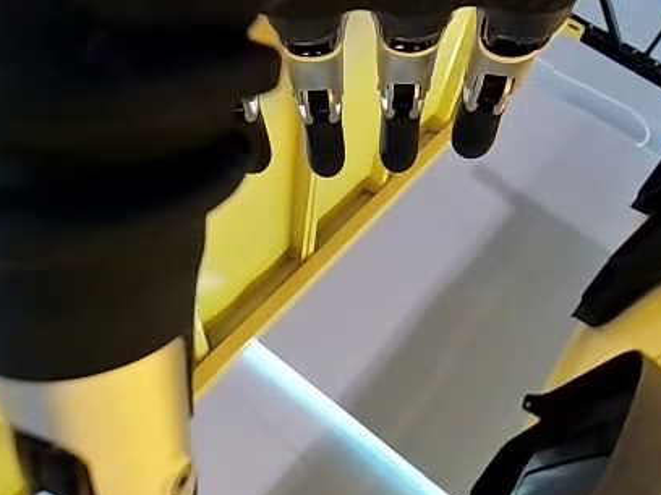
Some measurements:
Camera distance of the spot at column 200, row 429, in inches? approx. 39 inches
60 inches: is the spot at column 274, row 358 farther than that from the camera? no
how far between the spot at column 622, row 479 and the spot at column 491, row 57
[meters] approx. 0.24 meters
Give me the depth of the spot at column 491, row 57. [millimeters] approx. 127 millimeters
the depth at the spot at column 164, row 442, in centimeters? approx. 7 centimeters
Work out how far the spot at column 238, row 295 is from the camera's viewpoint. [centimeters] approx. 63 centimeters
